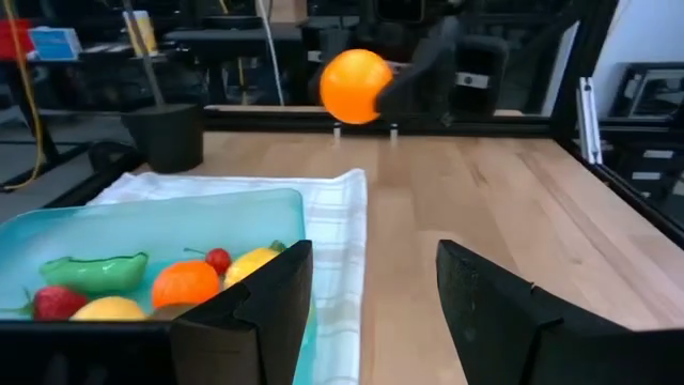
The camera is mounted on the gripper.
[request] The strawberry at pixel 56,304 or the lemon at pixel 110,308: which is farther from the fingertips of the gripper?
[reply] the strawberry
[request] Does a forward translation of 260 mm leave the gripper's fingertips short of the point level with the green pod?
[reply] no
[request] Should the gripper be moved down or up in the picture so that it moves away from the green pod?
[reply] up
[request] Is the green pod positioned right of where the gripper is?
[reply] no
